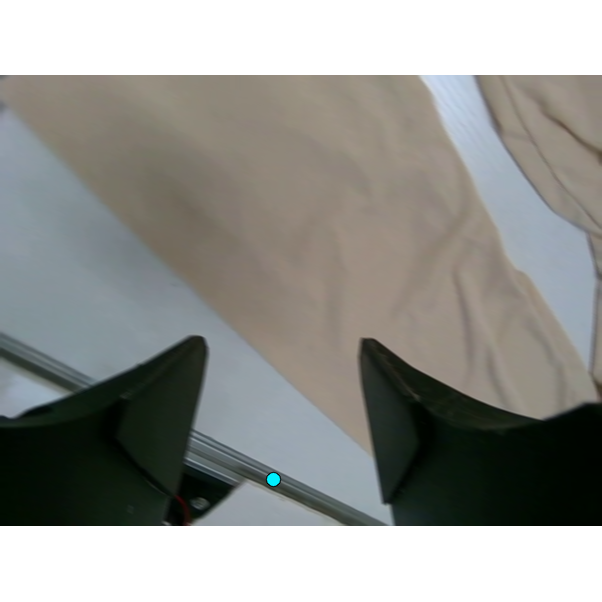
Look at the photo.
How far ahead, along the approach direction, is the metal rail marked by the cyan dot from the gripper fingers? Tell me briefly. About 1.4 in, forward only.
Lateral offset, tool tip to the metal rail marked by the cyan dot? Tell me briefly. Probably 0.7 in to the left.
